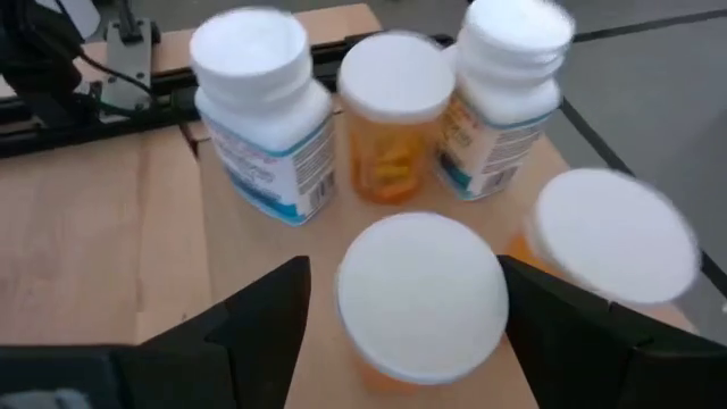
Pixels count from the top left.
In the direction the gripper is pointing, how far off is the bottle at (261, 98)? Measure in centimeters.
approximately 3.2 centimeters
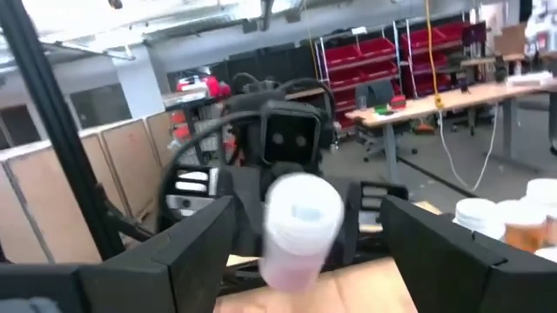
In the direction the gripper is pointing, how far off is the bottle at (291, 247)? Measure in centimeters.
approximately 1.4 centimeters
